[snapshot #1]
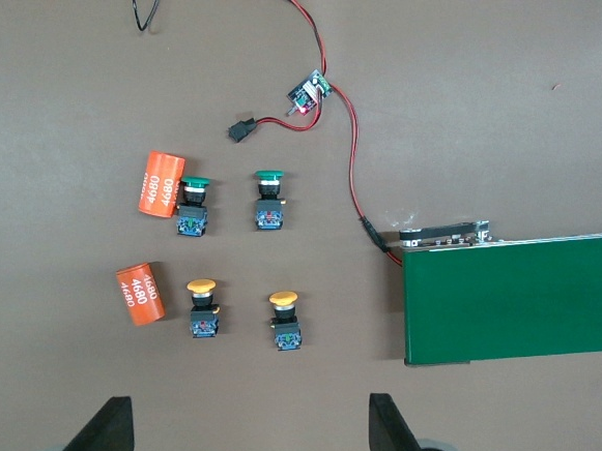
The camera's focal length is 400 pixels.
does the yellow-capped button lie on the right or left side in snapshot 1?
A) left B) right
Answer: A) left
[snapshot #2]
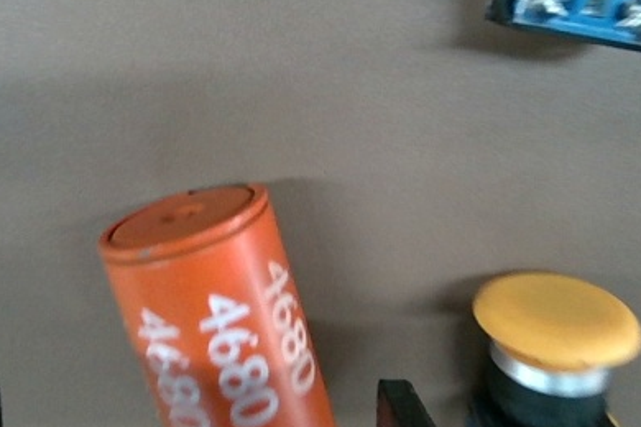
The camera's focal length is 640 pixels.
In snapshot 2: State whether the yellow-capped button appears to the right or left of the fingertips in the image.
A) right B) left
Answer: A) right
